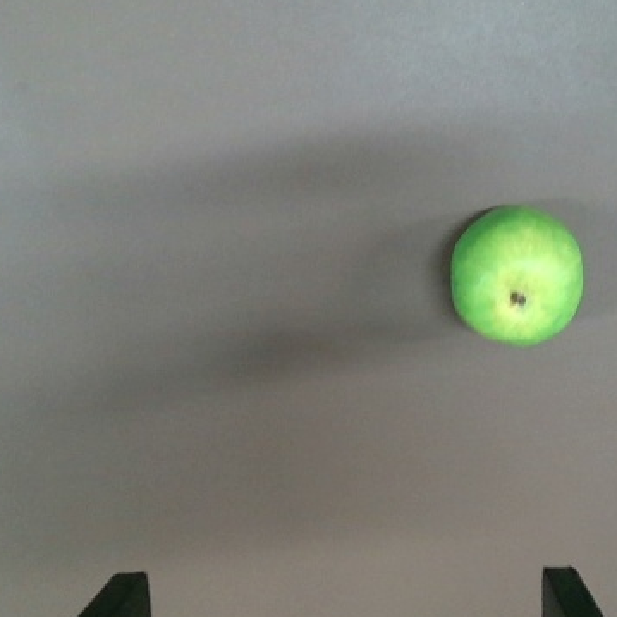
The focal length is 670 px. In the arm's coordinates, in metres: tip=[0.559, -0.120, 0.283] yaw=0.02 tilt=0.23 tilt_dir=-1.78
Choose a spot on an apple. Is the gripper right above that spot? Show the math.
Apple: pixel (519, 275)
Where the gripper would land: (393, 280)
Gap right in the image ~ 0.073 m
Gap up in the image ~ 0.020 m
Image right, in the arm's axes = (cos(yaw), sin(yaw)) = (cos(0.02), sin(0.02)) = (1.000, 0.020)
Image up, in the arm's axes = (-sin(yaw), cos(yaw)) = (-0.020, 1.000)
Move = gap right * image right + gap up * image up = 0.073 * (1.000, 0.020) + 0.020 * (-0.020, 1.000) = (0.073, 0.021) m
New position = tip + move = (0.559, -0.120) + (0.073, 0.021) = (0.632, -0.099) m
Distance to move = sqrt(0.073**2 + 0.021**2) = 0.076 m
Lined up (within 0.02 m)? 0.076 >= 0.02, so no
